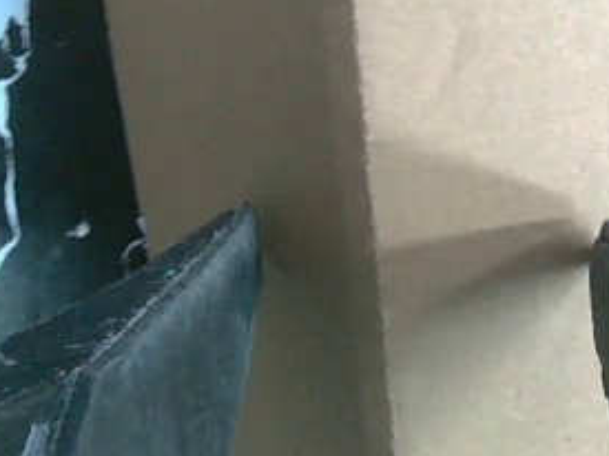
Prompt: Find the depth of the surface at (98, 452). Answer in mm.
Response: Roughly 86 mm.

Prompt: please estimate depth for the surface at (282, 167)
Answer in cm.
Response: Roughly 14.4 cm.

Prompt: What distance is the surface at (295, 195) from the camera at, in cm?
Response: Roughly 14.4 cm.

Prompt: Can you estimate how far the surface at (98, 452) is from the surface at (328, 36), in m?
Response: Roughly 0.067 m.

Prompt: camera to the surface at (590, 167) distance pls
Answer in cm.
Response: Roughly 14.8 cm.

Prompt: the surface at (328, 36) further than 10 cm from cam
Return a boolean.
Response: True

